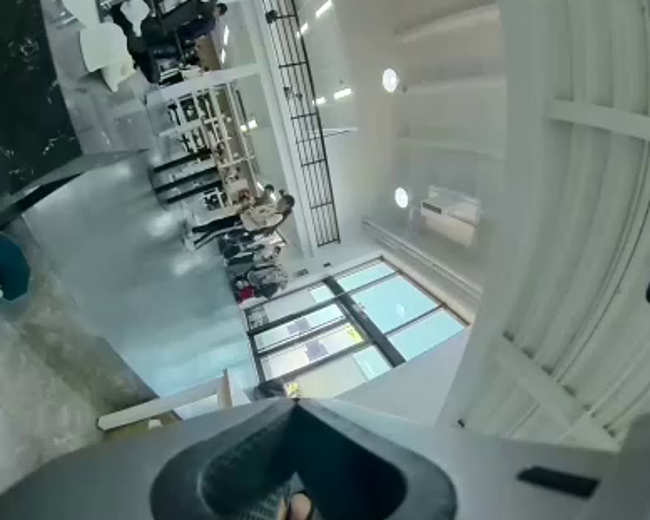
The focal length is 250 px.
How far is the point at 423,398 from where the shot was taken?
3.768 metres

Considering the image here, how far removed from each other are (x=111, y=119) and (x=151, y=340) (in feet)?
4.911

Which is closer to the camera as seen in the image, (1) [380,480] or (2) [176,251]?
(1) [380,480]

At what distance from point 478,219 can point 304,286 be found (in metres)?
4.630

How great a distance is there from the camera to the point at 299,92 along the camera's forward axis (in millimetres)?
5618

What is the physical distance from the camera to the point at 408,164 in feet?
20.667

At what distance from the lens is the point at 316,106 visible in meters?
5.928

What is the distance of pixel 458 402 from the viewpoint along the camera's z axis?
2972 mm

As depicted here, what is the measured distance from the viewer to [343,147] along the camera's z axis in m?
6.515

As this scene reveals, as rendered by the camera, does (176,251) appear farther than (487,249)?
No

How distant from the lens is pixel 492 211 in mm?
4703

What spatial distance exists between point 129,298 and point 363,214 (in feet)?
24.315

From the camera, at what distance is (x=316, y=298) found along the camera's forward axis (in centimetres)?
672.2

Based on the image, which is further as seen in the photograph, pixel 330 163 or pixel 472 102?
pixel 330 163

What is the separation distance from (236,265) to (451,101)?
6.454m

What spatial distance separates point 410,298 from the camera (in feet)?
20.485

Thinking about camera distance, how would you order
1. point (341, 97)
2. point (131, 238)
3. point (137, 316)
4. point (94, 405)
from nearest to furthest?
1. point (94, 405)
2. point (137, 316)
3. point (131, 238)
4. point (341, 97)

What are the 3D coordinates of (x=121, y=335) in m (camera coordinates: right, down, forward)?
(-1.091, 0.400, 1.065)

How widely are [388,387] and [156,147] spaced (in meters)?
5.237

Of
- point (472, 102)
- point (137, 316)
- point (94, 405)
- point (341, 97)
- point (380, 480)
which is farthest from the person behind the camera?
point (341, 97)

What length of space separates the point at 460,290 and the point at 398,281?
169.1 cm

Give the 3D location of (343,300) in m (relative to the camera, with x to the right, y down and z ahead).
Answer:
(0.486, 1.037, 6.494)

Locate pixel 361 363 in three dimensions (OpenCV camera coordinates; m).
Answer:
(0.808, 2.179, 5.094)
